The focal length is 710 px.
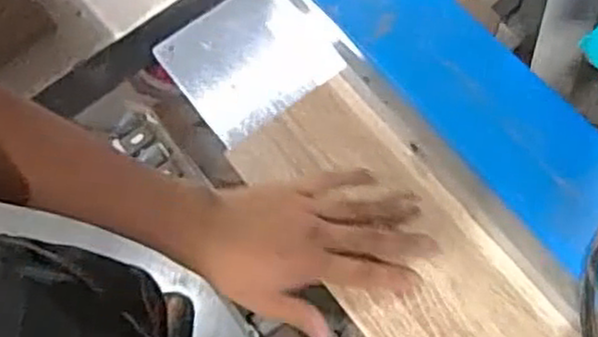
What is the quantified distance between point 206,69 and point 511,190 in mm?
351

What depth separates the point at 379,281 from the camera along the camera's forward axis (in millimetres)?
597

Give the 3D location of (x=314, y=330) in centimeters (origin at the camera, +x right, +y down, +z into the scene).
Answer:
(1.6, 13.3, 60.0)

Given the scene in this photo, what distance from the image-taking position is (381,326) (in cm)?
59.6

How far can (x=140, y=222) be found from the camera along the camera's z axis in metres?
0.543

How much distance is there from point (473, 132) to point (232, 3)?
32.5 centimetres

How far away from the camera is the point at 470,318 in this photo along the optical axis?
584 mm

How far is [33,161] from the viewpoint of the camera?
51.5 cm

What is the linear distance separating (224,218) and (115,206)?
0.077 metres

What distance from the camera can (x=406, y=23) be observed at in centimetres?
61.3

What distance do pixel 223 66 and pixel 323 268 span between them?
0.875 ft

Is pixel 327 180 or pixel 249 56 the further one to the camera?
pixel 249 56

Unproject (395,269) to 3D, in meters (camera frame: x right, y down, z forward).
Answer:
(0.083, 0.085, 0.599)

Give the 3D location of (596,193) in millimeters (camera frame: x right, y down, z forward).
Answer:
(227, 21, 513)

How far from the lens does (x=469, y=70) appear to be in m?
0.588

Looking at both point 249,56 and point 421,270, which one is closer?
point 421,270

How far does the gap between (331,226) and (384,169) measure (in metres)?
0.093

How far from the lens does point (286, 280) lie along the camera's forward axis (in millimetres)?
582

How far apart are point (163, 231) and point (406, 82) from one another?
22.8 centimetres

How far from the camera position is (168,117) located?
2.406ft
